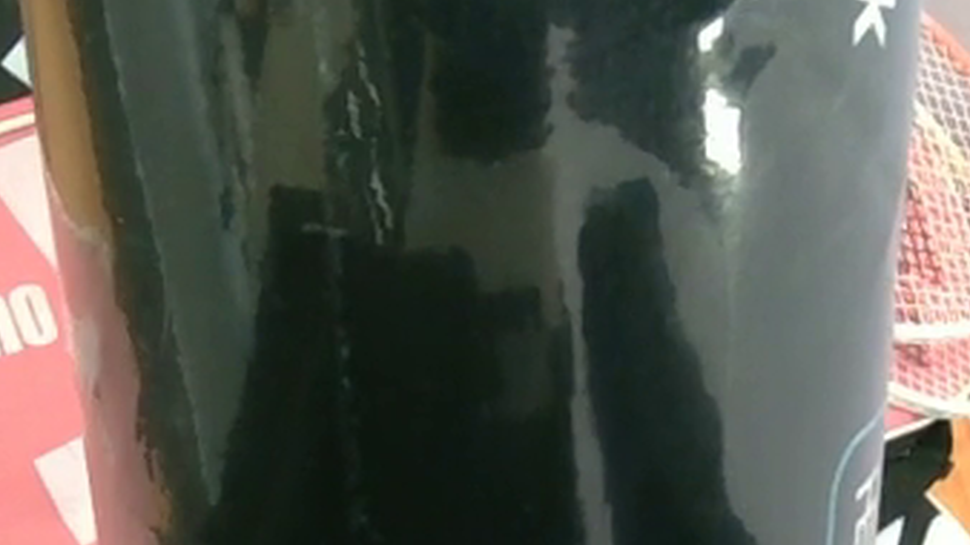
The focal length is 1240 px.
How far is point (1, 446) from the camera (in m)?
0.292
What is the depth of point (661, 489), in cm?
7.8
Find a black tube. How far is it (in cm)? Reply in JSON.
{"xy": [469, 4], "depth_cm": 6.5}
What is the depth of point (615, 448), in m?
0.076
